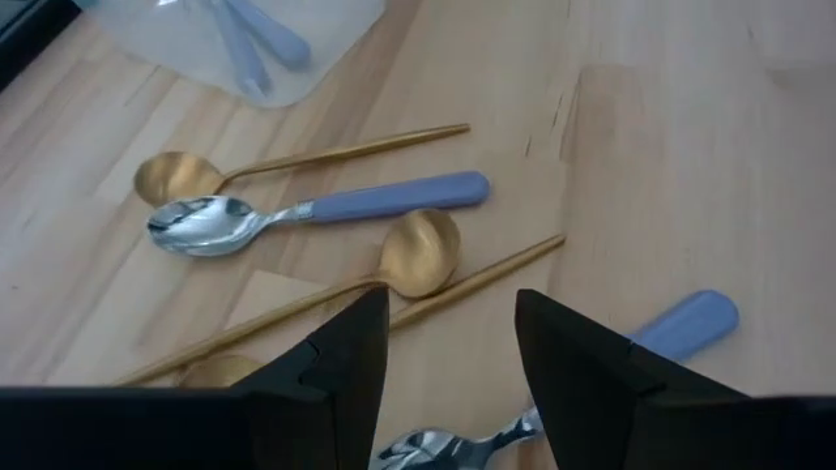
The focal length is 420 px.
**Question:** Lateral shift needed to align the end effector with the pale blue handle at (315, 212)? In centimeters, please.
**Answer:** 6.2 left

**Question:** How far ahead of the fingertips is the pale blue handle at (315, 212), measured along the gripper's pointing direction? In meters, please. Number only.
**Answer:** 0.103

